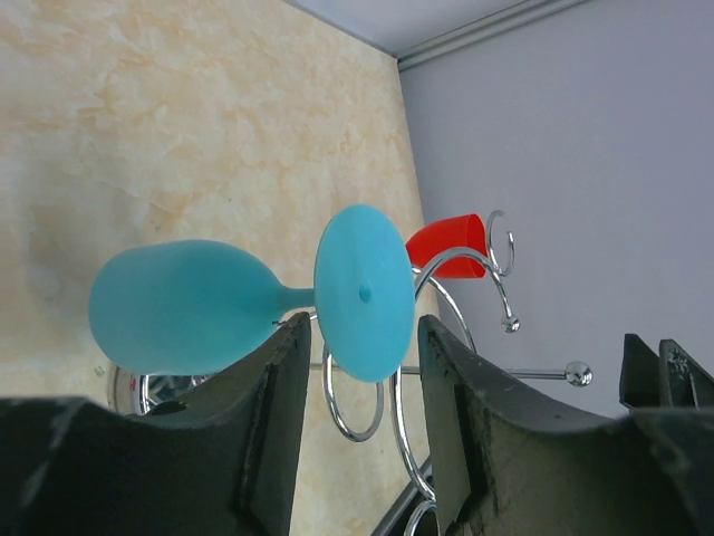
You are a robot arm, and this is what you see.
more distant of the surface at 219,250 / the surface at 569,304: surface at 569,304
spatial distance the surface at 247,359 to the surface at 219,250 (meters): 0.134
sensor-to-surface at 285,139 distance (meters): 0.513
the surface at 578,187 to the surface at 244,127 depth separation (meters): 0.284
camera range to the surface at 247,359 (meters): 0.104
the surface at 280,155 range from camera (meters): 0.505
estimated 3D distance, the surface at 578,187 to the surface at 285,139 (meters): 0.517
